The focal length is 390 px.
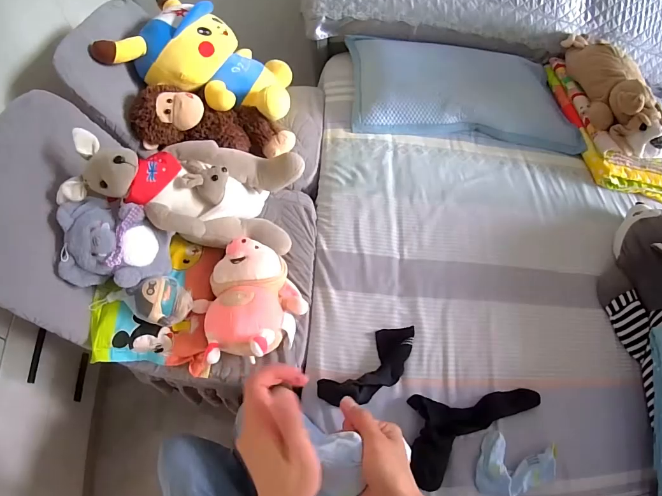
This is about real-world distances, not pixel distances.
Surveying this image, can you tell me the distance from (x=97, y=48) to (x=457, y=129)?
909 mm

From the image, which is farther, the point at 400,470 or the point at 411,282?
the point at 411,282

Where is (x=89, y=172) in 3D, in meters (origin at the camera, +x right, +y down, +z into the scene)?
(-0.374, -0.137, 0.531)

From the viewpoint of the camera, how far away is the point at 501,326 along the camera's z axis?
70.7cm

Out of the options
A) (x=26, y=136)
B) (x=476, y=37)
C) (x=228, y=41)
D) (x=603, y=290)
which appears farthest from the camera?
(x=476, y=37)

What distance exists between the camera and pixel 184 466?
53.1cm

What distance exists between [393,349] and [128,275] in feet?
1.542

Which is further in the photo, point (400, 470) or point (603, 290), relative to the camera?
point (603, 290)

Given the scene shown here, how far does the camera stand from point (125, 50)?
71.5 centimetres

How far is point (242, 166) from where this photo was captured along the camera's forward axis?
27.76 inches

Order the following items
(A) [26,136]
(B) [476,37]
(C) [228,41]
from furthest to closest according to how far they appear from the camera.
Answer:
(B) [476,37]
(C) [228,41]
(A) [26,136]

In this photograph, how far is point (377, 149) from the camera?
94.2 cm

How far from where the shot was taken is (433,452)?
1.804ft

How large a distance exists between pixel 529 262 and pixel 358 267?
0.379 metres

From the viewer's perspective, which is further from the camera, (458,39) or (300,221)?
(458,39)

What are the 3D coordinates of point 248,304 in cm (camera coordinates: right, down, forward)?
(-13.0, 8.8, 60.2)

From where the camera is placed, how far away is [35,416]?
27.24 inches

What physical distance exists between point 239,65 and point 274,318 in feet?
2.160

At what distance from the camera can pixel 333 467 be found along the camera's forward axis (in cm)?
32.0

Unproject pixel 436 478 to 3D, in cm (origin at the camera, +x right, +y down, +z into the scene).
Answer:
(17.9, 35.9, 53.3)

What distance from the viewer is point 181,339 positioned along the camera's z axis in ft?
2.109

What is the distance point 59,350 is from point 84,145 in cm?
62.3

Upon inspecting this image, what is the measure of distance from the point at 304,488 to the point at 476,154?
0.911 m
